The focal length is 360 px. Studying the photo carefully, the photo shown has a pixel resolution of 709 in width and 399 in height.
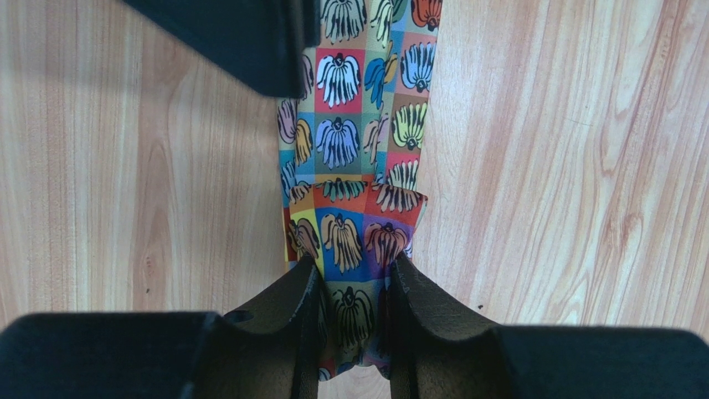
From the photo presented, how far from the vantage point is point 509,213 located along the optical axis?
157mm

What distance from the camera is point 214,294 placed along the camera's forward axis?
0.158 metres

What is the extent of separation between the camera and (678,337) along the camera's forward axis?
0.107ft

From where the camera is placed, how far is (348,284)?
117 millimetres

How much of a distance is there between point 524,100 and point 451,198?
0.051m

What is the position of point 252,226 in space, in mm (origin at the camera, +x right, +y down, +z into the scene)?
(-46, 10, 154)

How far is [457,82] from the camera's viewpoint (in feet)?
0.481

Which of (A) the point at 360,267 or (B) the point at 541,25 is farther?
(B) the point at 541,25

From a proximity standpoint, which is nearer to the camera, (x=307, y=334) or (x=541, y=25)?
(x=307, y=334)

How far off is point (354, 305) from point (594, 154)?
0.122 m

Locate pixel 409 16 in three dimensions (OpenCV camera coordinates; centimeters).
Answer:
(1.9, -7.1, 13.6)

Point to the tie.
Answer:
[358, 150]

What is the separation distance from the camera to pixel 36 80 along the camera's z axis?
0.140m

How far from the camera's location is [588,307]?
0.545 ft

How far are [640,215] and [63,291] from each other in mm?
257

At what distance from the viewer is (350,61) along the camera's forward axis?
137 millimetres

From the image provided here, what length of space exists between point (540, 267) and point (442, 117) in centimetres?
8.1
